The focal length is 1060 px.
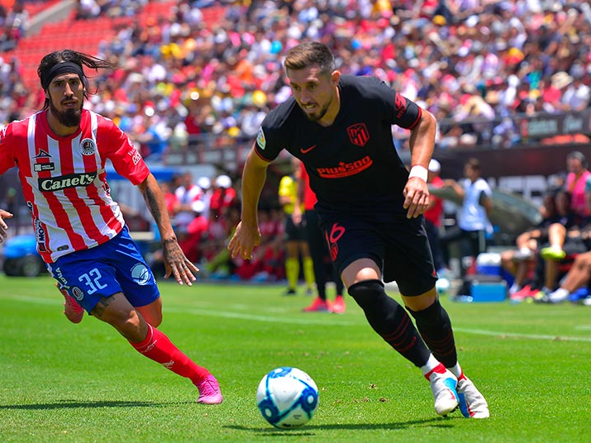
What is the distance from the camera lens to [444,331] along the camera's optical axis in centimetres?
611

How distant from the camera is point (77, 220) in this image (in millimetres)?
6754

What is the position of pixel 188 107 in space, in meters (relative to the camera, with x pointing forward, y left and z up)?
(27.61, 2.79, 2.97)

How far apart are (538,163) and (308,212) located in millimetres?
5896

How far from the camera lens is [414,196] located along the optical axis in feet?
17.9

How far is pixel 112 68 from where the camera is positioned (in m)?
7.47

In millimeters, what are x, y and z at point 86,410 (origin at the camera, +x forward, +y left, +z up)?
(6361, 1262, -1140)

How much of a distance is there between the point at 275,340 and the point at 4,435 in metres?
5.51

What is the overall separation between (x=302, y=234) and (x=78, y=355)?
8.44 m

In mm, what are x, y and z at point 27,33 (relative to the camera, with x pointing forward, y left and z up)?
(44125, 11218, 7877)

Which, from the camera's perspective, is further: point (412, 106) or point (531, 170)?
point (531, 170)

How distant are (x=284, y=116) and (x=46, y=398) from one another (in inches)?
101

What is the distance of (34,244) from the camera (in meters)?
25.2

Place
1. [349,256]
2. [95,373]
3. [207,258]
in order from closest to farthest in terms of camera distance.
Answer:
[349,256], [95,373], [207,258]

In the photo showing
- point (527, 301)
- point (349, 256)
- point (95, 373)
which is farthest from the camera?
point (527, 301)

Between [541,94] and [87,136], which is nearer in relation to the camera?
[87,136]

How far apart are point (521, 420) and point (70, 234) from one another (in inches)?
119

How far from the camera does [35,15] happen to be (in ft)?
149

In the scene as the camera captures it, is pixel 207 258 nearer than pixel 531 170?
No

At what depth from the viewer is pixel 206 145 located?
2370cm

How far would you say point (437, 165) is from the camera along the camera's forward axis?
699 inches

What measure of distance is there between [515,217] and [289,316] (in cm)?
643

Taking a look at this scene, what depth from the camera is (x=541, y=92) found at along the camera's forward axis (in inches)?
816
